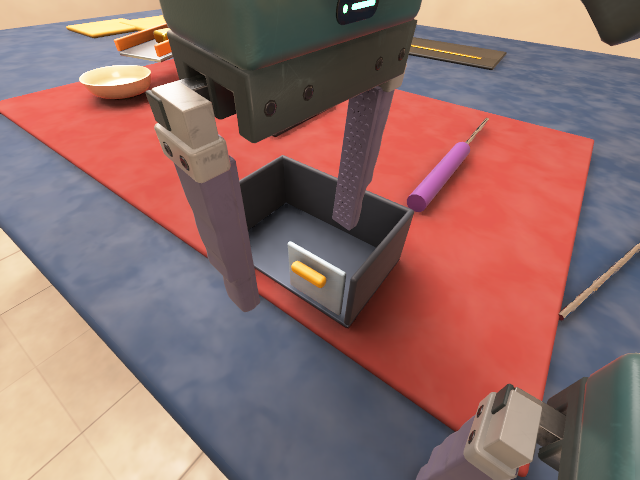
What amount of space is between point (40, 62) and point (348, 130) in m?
0.912

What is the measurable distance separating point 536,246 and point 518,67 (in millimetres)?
696

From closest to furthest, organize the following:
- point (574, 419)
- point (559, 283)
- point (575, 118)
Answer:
point (574, 419)
point (559, 283)
point (575, 118)

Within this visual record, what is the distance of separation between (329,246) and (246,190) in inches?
3.60

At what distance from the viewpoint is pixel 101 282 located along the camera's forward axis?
0.879ft

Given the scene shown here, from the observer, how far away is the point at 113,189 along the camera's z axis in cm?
35.3

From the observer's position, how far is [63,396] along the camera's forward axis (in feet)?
2.956

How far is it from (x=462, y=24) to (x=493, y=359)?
189.4 centimetres

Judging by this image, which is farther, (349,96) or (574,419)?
(349,96)

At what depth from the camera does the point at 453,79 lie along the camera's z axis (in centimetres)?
68.5

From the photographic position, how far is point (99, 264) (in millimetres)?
282

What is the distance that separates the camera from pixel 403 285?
0.263 meters

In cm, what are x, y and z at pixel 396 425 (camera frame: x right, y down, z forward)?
(4.9, 11.8, 19.4)

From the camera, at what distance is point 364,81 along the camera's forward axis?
112mm

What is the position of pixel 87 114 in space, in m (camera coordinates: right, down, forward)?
(-0.373, -0.202, 0.491)

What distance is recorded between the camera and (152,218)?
0.321 meters

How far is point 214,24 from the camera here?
72mm

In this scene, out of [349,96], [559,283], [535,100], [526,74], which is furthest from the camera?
[526,74]

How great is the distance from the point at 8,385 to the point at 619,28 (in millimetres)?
1393

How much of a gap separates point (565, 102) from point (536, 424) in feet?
2.420

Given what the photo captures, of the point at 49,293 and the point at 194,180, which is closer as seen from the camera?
the point at 194,180

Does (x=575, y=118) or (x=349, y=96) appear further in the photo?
(x=575, y=118)

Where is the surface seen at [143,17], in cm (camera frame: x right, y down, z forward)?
(-63.1, -79.5, 109.4)
